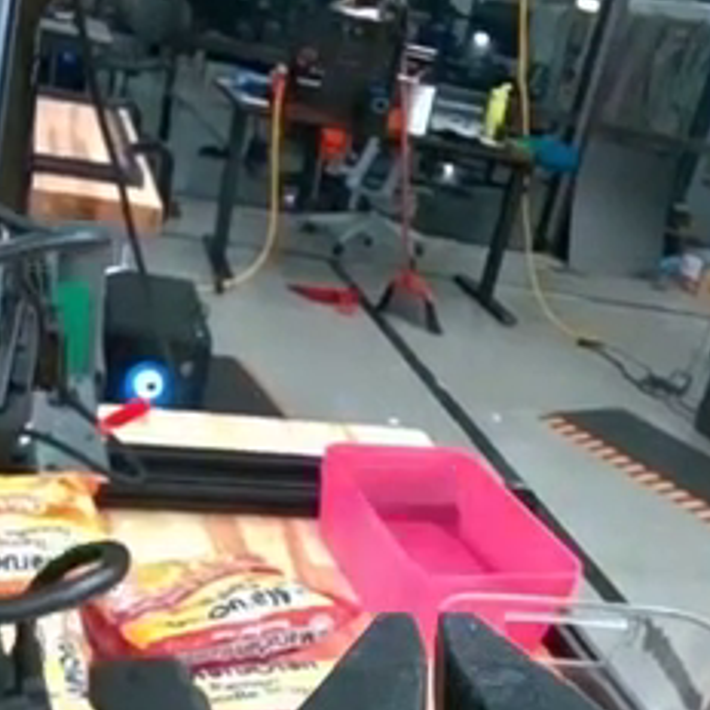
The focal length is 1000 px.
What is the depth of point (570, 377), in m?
4.19
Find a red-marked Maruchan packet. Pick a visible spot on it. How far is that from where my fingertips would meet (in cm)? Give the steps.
Where the fingertips would meet: pixel (449, 667), depth ~ 10.9 cm
Red-marked Maruchan packet: pixel (197, 610), depth ~ 56.3 cm
Forward = object depth - fingertip depth = 56.3 - 10.9 = 45.4 cm
Right of the fingertips ~ -9.7 cm
Down from the fingertips ~ 4.5 cm
Straight-line distance = sqrt(forward**2 + right**2 + down**2) = sqrt(45.4**2 + (-9.7)**2 + 4.5**2) = 46.6 cm
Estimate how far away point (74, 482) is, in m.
0.69
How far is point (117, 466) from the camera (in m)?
0.74
